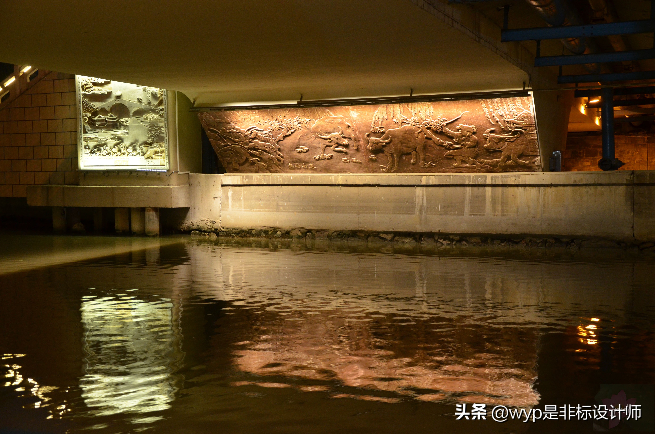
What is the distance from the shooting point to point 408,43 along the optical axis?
997 cm

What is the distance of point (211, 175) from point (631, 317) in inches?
512

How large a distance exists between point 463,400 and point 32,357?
3.95 metres

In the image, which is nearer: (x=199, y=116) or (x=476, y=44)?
(x=476, y=44)

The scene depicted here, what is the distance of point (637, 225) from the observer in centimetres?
1351

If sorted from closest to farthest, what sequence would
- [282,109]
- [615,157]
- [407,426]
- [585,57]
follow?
[407,426] < [585,57] < [282,109] < [615,157]

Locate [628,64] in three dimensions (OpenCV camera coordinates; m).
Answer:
(8.27, -4.20, 16.69)

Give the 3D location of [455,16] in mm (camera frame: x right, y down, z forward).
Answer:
(1908, -2994, 9055)

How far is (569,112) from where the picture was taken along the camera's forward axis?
58.5ft

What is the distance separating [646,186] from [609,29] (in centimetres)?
512

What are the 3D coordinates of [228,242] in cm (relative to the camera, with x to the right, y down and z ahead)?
(-265, 68, 1620)

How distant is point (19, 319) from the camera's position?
285 inches

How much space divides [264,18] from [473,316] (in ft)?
15.9

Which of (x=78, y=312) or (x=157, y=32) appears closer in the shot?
(x=78, y=312)

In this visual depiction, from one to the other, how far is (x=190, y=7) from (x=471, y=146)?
9.03m

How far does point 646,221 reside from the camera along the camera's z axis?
1343cm

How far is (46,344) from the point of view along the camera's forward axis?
6117 millimetres

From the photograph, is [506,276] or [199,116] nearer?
[506,276]

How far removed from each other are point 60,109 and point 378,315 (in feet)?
49.3

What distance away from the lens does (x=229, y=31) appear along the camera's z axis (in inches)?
359

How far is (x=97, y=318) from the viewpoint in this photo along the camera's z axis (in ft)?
24.0

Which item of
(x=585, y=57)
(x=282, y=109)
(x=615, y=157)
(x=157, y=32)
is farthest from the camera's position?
(x=615, y=157)

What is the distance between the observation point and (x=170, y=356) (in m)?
5.69
